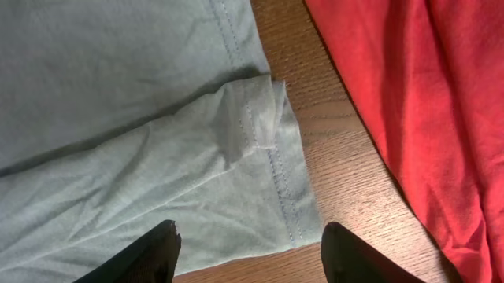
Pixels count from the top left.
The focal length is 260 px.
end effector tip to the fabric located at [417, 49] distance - 13 cm.
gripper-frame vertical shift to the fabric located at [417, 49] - Up 6 cm.
